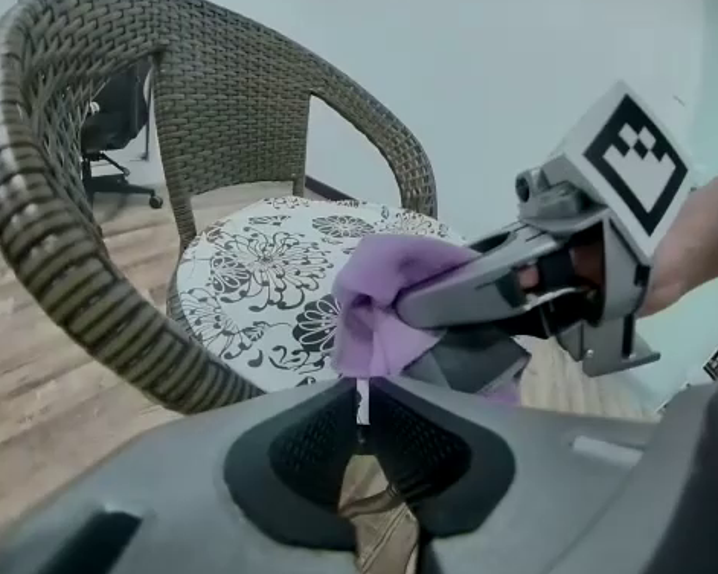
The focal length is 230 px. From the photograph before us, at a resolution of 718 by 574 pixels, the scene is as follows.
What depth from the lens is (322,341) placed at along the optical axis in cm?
17.1

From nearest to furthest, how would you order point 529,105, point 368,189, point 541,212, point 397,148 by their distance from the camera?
point 541,212
point 397,148
point 529,105
point 368,189

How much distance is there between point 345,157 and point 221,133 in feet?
4.579

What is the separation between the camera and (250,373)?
0.422 feet

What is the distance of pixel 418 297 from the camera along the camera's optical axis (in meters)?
0.139

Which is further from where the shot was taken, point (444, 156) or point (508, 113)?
point (444, 156)

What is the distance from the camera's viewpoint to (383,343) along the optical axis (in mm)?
154

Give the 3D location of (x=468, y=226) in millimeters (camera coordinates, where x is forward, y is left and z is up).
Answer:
(1151, -597, 325)

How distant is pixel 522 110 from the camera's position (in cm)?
76.9

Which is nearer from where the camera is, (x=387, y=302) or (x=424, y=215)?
(x=387, y=302)

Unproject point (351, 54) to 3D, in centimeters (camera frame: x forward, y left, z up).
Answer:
(110.5, 5.9, 155.2)

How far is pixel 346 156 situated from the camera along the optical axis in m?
1.437

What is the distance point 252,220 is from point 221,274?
0.132 meters

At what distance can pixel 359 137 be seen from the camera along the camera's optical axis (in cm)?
133.1

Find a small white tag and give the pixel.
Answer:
(362,398)

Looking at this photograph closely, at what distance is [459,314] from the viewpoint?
0.425 feet

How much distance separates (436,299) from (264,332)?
11.9cm

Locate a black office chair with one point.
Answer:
(116, 142)

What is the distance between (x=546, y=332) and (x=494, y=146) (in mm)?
1197
